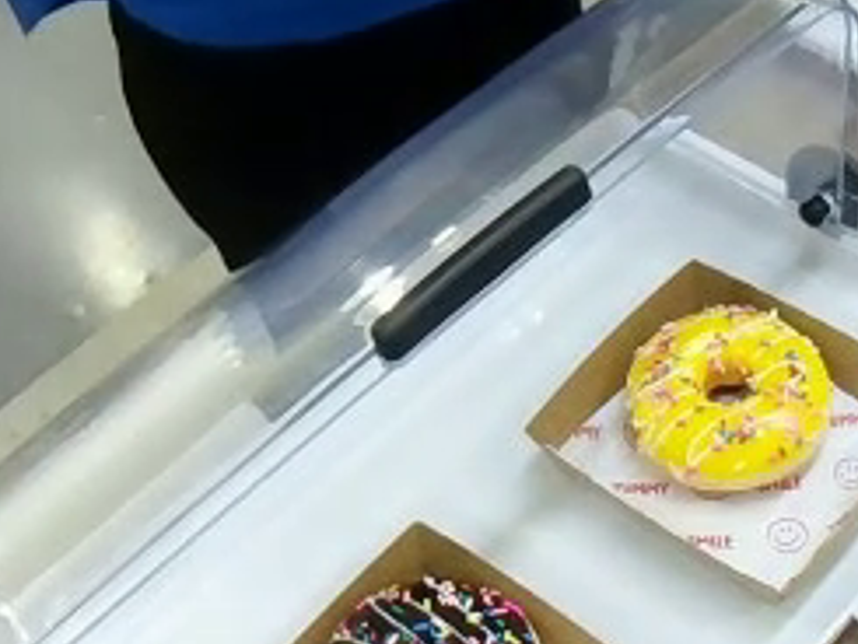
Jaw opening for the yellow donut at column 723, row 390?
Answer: Approximately 9.3 cm.
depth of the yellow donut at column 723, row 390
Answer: Approximately 57.9 cm.
